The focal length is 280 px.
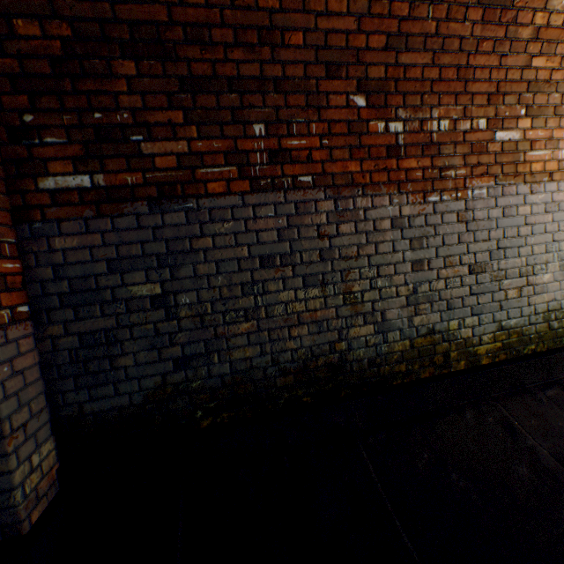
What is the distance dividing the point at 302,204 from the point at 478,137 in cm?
165

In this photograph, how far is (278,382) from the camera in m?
2.16

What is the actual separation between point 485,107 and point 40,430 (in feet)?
13.0

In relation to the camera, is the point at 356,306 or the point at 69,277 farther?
the point at 356,306

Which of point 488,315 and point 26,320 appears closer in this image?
point 26,320

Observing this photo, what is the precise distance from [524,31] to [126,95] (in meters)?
3.06

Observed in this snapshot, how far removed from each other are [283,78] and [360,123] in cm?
65

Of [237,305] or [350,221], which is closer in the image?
[237,305]

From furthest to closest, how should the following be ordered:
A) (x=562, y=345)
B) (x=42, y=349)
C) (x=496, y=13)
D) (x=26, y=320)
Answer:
1. (x=562, y=345)
2. (x=496, y=13)
3. (x=42, y=349)
4. (x=26, y=320)

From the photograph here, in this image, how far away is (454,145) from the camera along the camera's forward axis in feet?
7.64

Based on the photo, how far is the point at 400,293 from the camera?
7.66ft

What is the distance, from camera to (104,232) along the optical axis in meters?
1.85

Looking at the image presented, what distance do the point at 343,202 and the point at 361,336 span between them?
1075mm

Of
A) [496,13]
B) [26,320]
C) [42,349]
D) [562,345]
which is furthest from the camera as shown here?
[562,345]

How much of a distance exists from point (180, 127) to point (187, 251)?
0.82 metres

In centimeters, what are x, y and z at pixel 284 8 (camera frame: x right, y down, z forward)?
(1, -178, 183)

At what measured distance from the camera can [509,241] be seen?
2.53 m

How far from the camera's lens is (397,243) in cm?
230

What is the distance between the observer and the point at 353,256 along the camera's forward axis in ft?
7.32

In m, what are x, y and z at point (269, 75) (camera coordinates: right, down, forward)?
(-0.09, -1.42, 1.94)

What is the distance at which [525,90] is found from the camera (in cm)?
239

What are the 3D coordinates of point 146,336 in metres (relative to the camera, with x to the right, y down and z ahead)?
(-0.94, 0.37, 1.95)

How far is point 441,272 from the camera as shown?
240 centimetres
